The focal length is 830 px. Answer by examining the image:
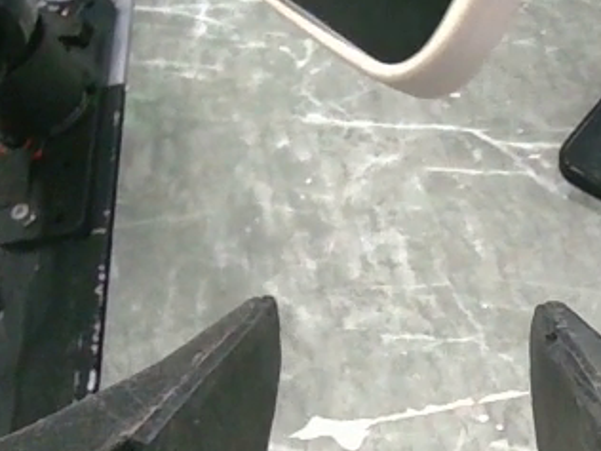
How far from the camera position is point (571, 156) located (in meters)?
0.434

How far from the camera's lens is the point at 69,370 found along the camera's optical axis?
46.2 centimetres

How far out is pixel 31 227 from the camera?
1.676 ft

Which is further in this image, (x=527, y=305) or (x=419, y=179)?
(x=419, y=179)

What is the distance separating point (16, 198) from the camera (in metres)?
0.526

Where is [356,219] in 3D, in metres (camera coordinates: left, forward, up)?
(-0.033, 0.464, 0.003)

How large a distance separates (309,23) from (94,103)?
0.421 meters

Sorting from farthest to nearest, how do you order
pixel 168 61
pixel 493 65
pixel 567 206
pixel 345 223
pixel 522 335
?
pixel 168 61 → pixel 493 65 → pixel 345 223 → pixel 567 206 → pixel 522 335

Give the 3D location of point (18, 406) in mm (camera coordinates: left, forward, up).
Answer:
(144, 457, -94)

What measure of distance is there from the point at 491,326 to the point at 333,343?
0.267 ft

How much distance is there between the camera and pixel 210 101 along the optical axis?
541mm

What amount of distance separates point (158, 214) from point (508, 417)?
0.238 meters

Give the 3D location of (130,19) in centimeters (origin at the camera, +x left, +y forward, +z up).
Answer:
(11.7, 60.4, 14.4)

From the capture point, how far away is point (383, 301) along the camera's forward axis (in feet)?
1.418

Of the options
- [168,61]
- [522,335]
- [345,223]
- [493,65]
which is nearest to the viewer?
[522,335]

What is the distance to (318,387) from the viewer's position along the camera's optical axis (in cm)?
41.7

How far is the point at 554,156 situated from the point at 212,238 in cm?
20.0

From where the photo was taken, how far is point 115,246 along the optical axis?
0.500 meters

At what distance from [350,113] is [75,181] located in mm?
170

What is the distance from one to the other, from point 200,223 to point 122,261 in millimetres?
48

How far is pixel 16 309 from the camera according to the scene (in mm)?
490

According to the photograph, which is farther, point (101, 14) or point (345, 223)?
point (101, 14)
